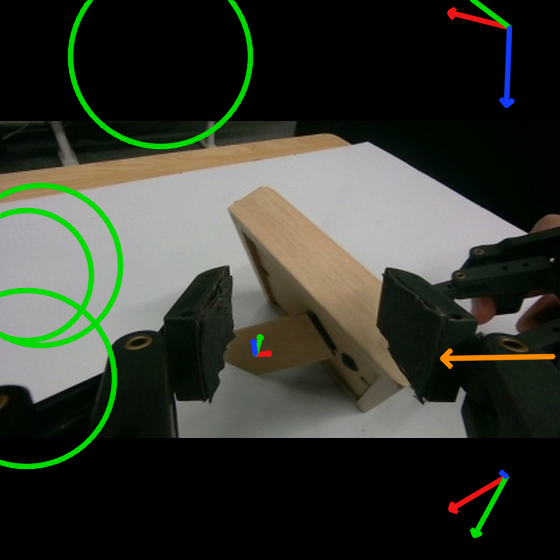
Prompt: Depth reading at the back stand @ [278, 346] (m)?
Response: 0.186 m.

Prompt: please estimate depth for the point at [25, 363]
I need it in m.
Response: 0.188 m.

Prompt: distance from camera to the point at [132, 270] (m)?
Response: 0.256 m.

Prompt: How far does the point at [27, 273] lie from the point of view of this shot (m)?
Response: 0.235 m.

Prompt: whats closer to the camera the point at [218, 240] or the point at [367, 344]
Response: The point at [367, 344].

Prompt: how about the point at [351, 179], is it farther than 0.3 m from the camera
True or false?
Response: True.

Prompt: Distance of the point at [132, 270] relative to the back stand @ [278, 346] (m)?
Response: 0.156 m.

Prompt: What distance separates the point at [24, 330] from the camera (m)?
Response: 0.203 m.

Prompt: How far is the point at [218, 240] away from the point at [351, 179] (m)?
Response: 0.265 m.

